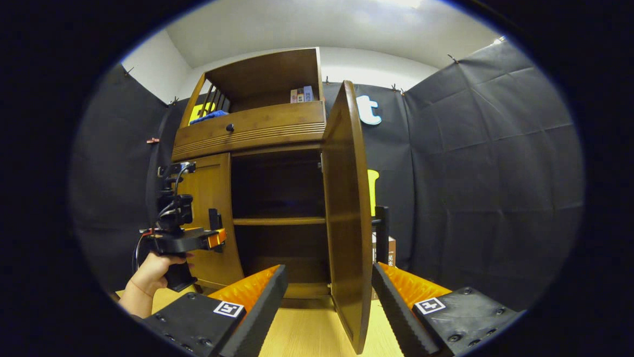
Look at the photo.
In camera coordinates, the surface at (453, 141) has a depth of seventy-six centimetres.
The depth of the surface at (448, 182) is eighty centimetres.
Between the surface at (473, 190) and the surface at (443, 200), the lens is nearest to the surface at (473, 190).
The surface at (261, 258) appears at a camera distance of seventy-seven centimetres.
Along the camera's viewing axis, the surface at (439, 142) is eighty-seven centimetres out.
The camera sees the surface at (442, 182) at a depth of eighty-five centimetres.
